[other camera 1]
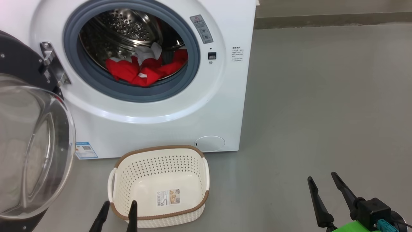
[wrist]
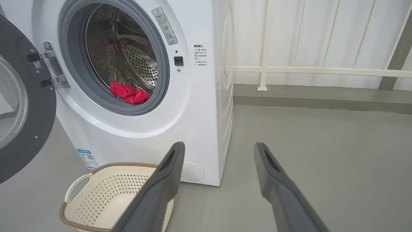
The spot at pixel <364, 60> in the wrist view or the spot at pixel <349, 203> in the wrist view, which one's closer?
the spot at pixel <349, 203> in the wrist view
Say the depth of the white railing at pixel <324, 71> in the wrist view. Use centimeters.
121.0 cm
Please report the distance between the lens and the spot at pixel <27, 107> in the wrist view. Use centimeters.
48.8 cm
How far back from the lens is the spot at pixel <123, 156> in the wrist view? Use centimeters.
67.8 cm
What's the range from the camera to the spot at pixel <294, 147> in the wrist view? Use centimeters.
84.3 cm
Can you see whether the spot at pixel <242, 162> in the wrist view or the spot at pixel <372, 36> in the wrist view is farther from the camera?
the spot at pixel <372, 36> in the wrist view
